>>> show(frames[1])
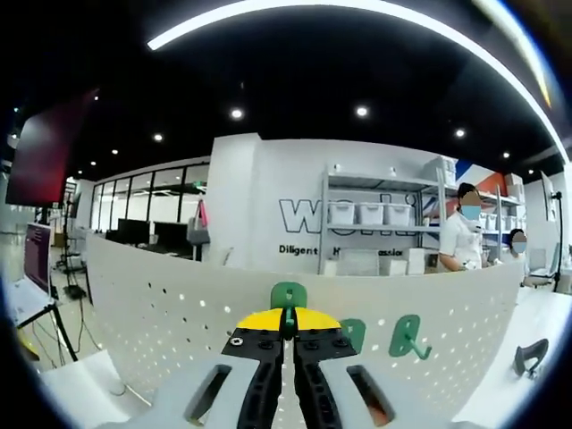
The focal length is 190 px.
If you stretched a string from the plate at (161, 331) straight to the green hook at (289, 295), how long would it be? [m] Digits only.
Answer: 0.17
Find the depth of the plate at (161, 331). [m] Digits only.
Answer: 0.15
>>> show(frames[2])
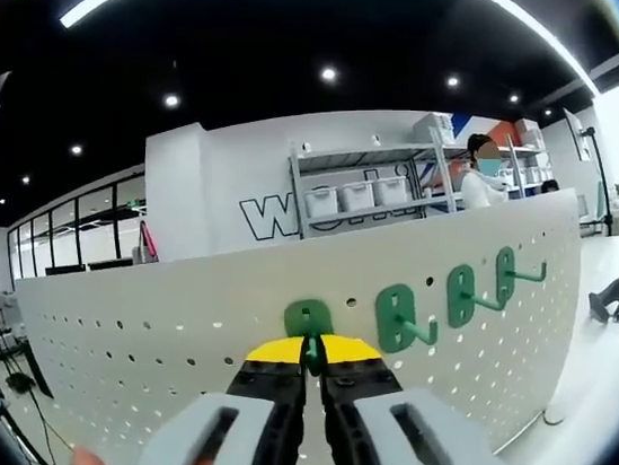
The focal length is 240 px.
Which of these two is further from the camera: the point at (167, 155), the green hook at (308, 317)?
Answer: point at (167, 155)
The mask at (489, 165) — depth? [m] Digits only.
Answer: 1.14
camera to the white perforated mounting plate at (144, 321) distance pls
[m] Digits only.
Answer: 0.12
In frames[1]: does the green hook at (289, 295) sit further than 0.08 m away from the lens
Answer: yes
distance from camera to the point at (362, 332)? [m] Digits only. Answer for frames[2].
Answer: 0.13
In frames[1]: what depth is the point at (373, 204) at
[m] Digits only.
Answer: 1.91
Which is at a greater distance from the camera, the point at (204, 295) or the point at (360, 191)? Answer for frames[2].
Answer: point at (360, 191)
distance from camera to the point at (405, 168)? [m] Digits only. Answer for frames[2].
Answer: 2.71
